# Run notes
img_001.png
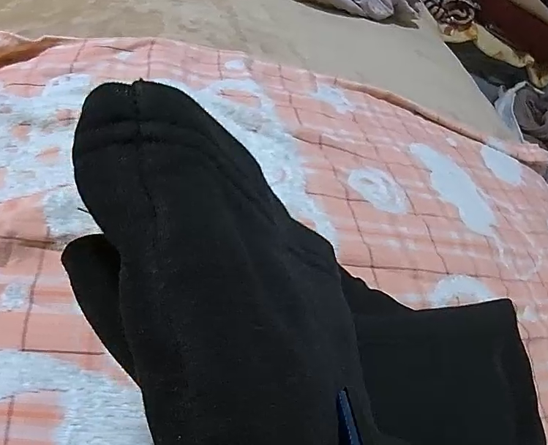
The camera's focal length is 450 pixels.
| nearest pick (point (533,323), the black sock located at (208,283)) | The black sock located at (208,283). |
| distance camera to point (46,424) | 19 cm. |
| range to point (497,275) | 41 cm. |
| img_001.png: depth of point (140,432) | 21 cm. |
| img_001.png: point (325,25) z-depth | 72 cm. |
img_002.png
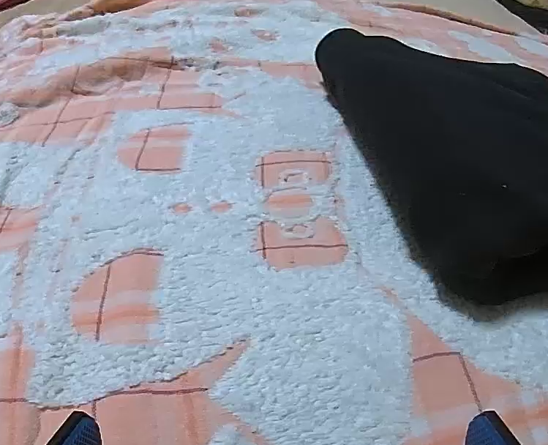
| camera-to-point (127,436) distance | 15 cm. |
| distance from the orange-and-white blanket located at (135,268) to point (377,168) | 16 cm. |
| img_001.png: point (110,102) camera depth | 14 cm. |
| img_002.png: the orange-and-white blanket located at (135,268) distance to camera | 21 cm. |
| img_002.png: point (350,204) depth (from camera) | 26 cm. |
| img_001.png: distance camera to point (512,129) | 130 cm. |
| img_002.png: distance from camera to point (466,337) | 19 cm. |
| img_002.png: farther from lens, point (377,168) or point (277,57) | Point (277,57). |
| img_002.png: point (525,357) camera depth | 19 cm. |
